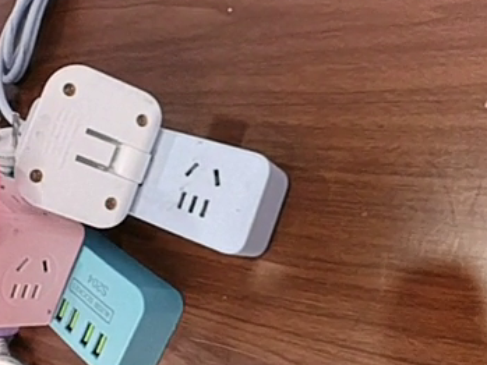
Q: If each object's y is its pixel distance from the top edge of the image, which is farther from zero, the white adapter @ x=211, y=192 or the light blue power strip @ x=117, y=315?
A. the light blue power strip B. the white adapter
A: A. the light blue power strip
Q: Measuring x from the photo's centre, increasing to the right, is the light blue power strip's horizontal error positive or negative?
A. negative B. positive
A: A. negative
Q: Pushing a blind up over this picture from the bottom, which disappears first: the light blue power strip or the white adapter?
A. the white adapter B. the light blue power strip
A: B. the light blue power strip
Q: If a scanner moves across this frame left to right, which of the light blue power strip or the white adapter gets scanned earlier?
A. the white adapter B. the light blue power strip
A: B. the light blue power strip
